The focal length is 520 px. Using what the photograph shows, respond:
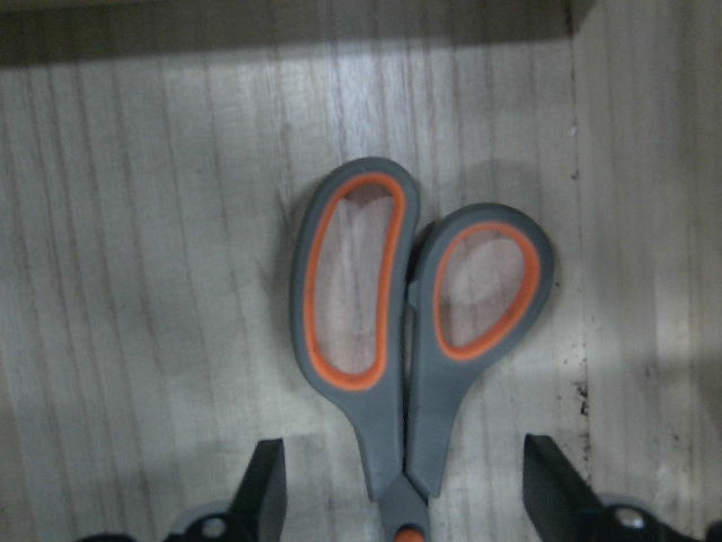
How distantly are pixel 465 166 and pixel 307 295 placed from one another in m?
0.062

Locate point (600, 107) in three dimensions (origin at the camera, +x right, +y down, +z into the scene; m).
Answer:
(0.069, -0.047, 0.152)

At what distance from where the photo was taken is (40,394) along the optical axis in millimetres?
162

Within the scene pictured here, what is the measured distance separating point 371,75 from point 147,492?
0.485 feet

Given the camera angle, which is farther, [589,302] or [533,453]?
[589,302]

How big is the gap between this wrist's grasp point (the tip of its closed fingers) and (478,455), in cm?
2.9

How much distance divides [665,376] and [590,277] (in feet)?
0.124

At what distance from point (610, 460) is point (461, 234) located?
85mm

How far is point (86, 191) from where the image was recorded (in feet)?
0.508

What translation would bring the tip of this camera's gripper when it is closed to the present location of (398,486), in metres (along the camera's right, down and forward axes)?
(-0.001, 0.009, 0.003)

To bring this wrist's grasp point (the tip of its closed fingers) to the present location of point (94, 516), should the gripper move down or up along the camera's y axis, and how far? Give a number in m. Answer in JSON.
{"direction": "down", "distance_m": 0.021}

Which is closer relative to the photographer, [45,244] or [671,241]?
[671,241]

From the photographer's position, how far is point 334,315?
16.5cm

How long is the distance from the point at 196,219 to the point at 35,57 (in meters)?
0.063

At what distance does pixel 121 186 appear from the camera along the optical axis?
0.509 feet

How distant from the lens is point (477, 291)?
16.6 cm

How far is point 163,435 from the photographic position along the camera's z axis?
16.5cm

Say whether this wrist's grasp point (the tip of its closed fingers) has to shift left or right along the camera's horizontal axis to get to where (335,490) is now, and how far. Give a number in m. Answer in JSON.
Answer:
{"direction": "left", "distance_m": 0.021}

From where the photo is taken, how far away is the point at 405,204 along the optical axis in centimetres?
15.1

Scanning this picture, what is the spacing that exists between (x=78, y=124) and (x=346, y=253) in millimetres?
86

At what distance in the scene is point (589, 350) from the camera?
16.8 cm

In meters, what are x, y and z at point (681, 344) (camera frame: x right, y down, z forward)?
(0.080, 0.019, 0.131)

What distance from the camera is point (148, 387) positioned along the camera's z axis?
0.163m

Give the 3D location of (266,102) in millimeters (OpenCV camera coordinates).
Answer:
(-28, -50, 154)
